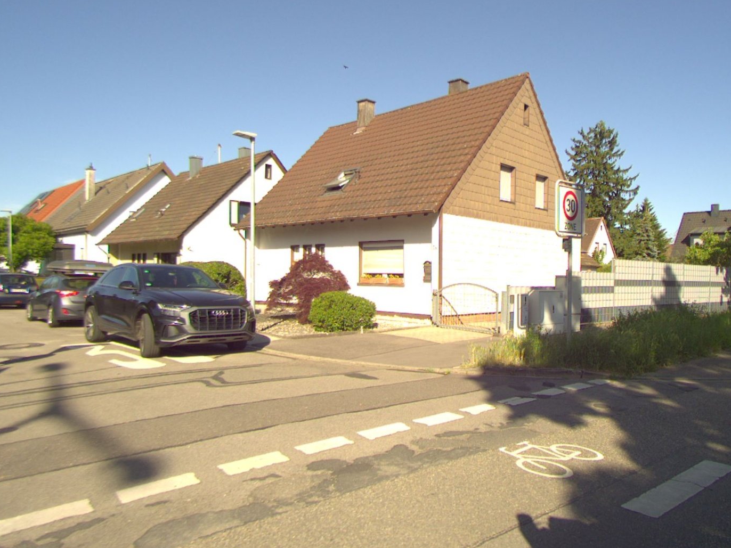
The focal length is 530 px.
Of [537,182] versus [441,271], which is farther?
[537,182]

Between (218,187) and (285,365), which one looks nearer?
(285,365)

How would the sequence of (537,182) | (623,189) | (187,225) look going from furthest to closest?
(623,189) > (187,225) > (537,182)

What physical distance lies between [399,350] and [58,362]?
5866 mm

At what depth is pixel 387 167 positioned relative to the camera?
58.3 feet

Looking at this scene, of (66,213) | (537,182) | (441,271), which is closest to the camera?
(441,271)

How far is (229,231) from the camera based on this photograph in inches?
1060

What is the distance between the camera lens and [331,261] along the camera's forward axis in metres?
18.6

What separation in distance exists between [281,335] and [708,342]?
9.19 meters

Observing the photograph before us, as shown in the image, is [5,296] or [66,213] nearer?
[5,296]

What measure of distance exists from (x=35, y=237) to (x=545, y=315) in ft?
126

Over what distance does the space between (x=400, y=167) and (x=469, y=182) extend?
277cm

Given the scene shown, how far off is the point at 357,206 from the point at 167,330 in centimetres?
850

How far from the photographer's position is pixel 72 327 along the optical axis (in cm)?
1498

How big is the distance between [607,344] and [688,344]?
2476 mm

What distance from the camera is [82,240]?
3828 centimetres

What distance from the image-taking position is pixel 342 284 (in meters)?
15.9

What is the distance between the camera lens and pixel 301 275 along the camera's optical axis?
50.4ft

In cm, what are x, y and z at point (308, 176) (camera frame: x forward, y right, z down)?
(2131, -221, -374)

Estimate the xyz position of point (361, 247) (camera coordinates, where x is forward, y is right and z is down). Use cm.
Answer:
(1749, -9, -82)

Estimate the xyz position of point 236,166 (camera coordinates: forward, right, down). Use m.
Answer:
(29.45, -6.97, -5.63)

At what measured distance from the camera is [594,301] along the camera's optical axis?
14.6 m

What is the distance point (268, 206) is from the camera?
21.2 metres
